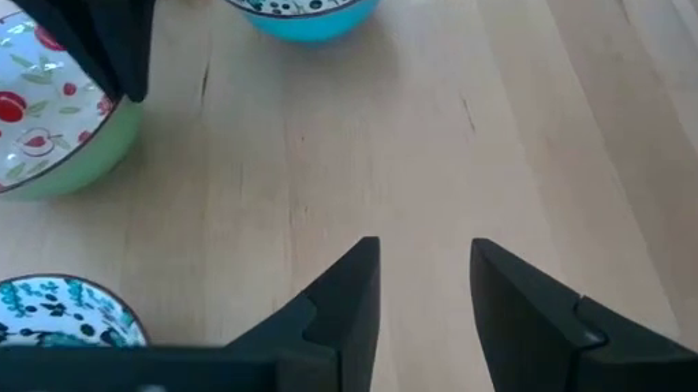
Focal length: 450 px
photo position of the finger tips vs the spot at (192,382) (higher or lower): higher
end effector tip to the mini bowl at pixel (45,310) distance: 0.183m
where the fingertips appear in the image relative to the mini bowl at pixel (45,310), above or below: above
